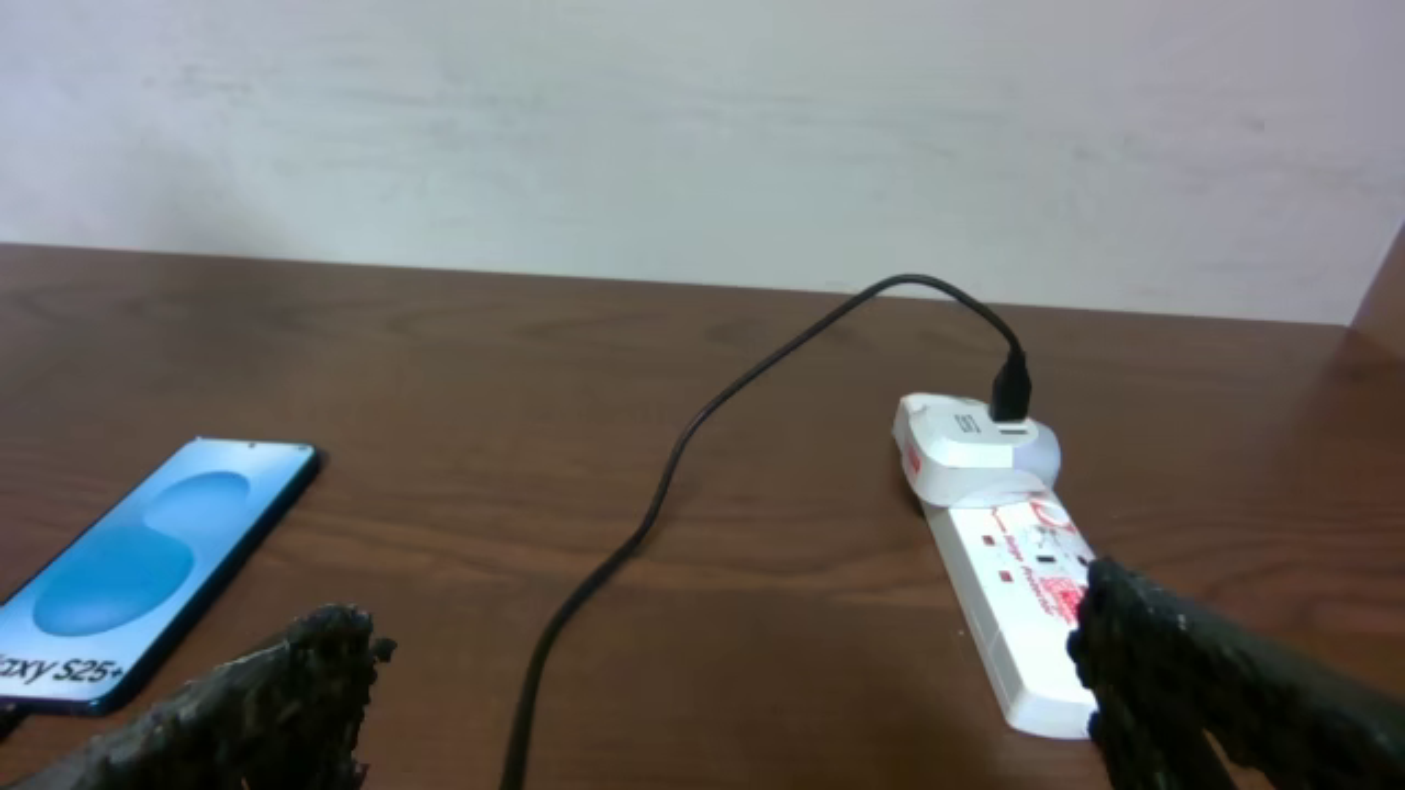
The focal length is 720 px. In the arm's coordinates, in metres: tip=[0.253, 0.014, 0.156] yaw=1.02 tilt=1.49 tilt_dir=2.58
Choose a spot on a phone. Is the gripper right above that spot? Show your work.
Phone: at (104, 611)
Spot straight below the gripper: below the image
Offset right in the image ≈ -0.227 m
Offset up in the image ≈ 0.136 m
Image right, in the arm's axes = (cos(yaw), sin(yaw)) = (cos(1.02), sin(1.02)) = (0.523, 0.852)
Image up, in the arm's axes = (-sin(yaw), cos(yaw)) = (-0.852, 0.523)
Move = offset right × image right + offset up × image up = -0.227 × (0.523, 0.852) + 0.136 × (-0.852, 0.523) = (-0.235, -0.122) m
Target = tip + move = (0.253, 0.014) + (-0.235, -0.122) = (0.018, -0.108) m
Length of the move = √((-0.235)² + (-0.122)²) = 0.265 m
Lined up (within 0.02 m)? 0.265 ≥ 0.02, so no
